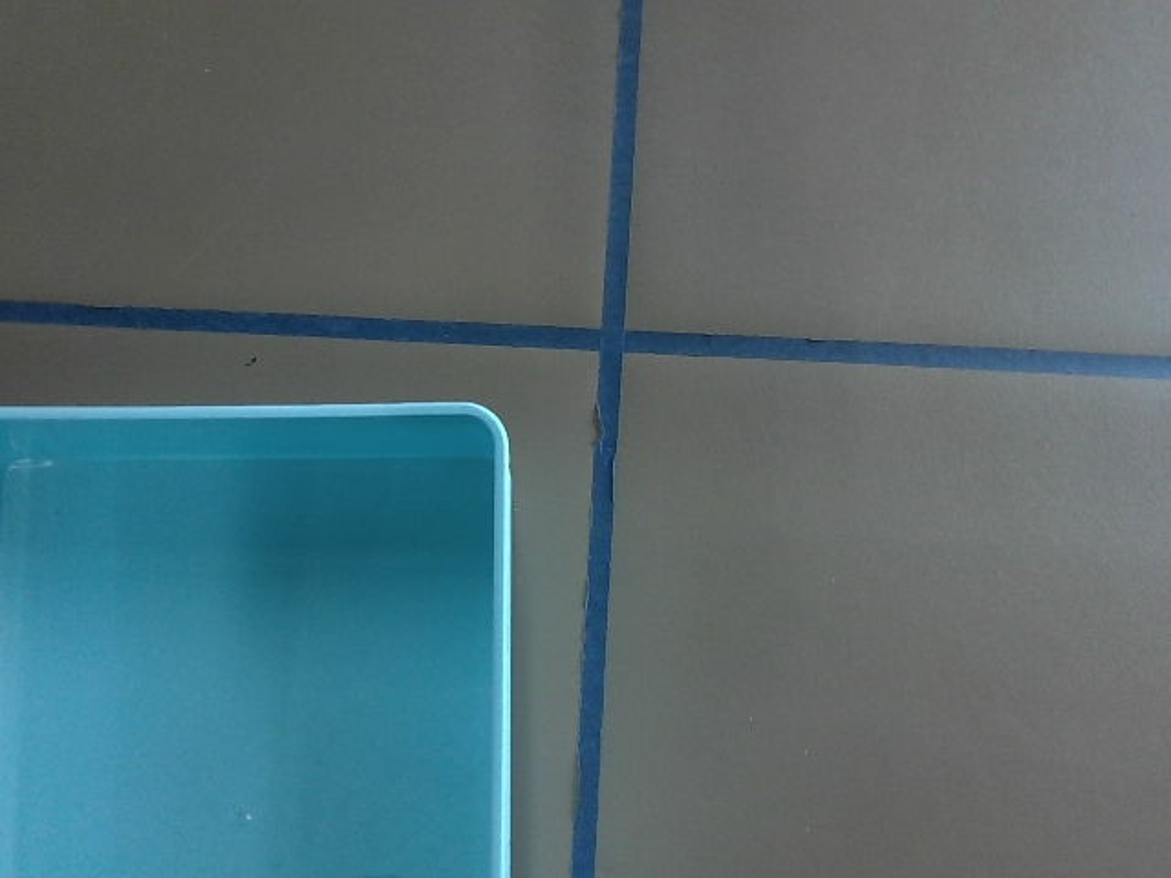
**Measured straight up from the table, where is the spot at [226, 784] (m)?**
0.000

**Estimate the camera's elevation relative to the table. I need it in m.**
0.367

